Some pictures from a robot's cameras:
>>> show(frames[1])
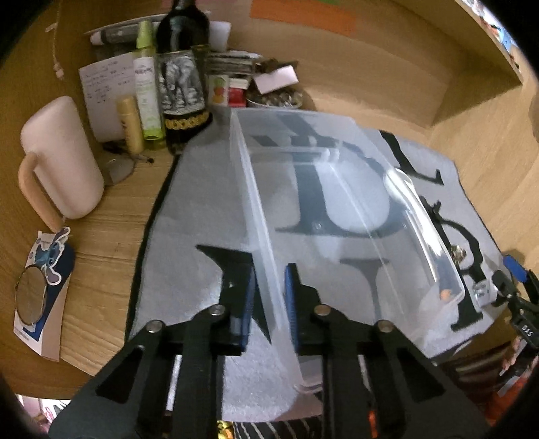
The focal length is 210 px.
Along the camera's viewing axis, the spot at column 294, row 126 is 24.3 cm out.
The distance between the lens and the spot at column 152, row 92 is 21.6 cm.
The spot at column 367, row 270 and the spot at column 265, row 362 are 13.6 cm apart.
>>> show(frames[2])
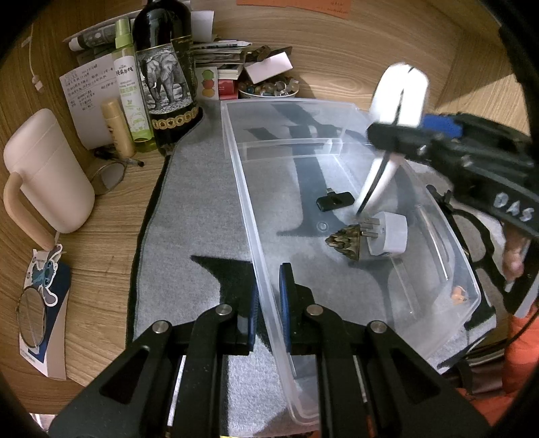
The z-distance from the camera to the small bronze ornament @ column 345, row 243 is 17.3 cm.
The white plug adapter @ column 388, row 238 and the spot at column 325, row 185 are 9.9 cm apart.
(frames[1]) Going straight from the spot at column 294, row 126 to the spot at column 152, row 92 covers 20.7 cm.
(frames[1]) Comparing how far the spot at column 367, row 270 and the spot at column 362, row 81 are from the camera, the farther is the spot at column 362, row 81.
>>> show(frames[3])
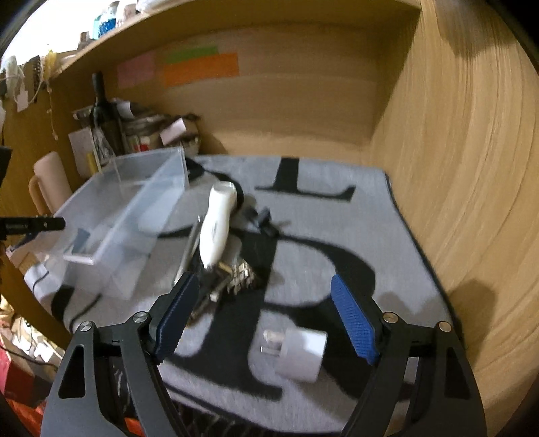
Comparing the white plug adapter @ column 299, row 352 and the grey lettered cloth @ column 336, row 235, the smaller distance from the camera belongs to the white plug adapter.
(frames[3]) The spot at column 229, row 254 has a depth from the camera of 23.9 cm.
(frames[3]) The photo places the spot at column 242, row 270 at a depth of 19.1 cm.
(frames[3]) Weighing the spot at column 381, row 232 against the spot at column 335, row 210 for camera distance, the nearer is the spot at column 381, row 232.
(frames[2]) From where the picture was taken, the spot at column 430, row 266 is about 18.1 cm away.
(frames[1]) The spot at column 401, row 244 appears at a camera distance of 22.2 cm.
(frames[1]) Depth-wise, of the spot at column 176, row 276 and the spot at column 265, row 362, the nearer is the spot at column 265, row 362.
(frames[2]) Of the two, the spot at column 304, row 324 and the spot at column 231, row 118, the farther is the spot at column 231, row 118.
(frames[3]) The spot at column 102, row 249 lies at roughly 14.2 cm from the camera.
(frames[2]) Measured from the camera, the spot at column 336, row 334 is 6.3 cm away.
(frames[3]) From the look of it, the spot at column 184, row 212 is 30.6 cm from the camera.
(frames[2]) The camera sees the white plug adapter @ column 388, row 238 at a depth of 16.1 cm.
